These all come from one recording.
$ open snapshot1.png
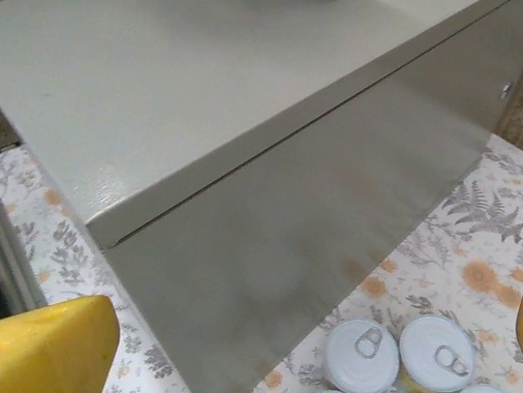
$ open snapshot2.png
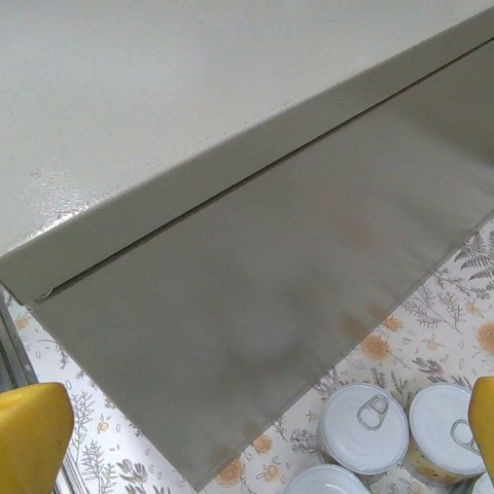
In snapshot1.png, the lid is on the right.
